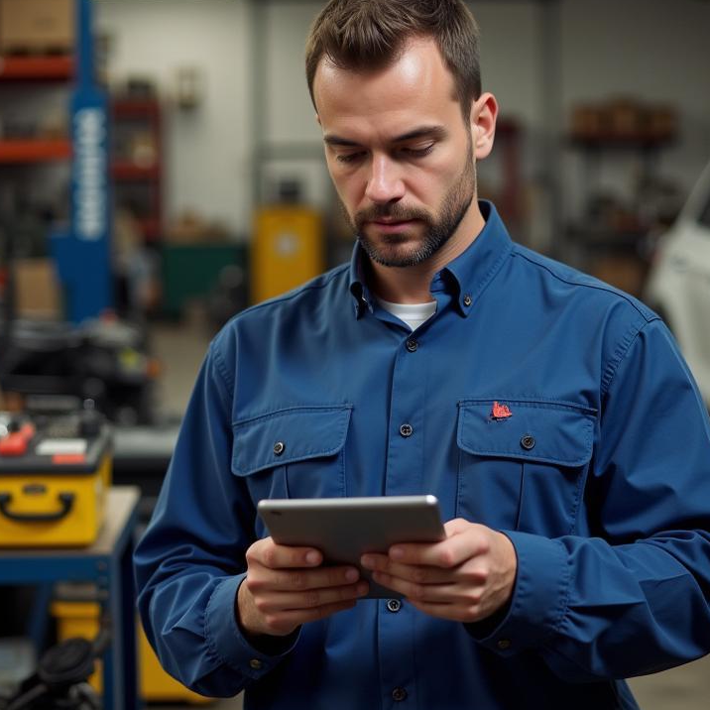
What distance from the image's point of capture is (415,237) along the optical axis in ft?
4.91

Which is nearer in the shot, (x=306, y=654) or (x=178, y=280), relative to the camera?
(x=306, y=654)

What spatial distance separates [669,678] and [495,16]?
41.3ft

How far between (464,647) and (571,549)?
0.17 meters

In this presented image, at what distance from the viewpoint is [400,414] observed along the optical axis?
4.87ft

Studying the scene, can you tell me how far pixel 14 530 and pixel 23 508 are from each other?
5 cm

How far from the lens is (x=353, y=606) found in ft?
4.65

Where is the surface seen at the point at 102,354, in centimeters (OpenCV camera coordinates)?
(-104, 0, 564)

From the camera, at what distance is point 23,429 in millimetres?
2921

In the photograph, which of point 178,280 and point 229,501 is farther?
point 178,280

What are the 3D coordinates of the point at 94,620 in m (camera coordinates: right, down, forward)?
(-0.67, 0.68, 3.50)

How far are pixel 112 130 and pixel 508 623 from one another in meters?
15.1

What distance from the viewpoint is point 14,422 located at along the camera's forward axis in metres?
2.96

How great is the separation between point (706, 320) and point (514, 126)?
10.3 m

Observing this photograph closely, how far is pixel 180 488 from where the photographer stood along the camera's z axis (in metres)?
1.60

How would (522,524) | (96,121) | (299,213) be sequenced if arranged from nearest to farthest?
1. (522,524)
2. (96,121)
3. (299,213)

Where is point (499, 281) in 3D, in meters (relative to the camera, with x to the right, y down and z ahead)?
(0.16, -0.08, 1.54)

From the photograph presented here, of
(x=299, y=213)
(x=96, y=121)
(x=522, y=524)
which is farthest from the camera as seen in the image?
(x=299, y=213)

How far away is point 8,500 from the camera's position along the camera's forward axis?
103 inches

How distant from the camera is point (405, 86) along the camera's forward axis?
1.46 m

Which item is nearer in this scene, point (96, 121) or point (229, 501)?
point (229, 501)

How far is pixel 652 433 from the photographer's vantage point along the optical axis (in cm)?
145

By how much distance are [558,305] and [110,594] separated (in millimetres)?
1436
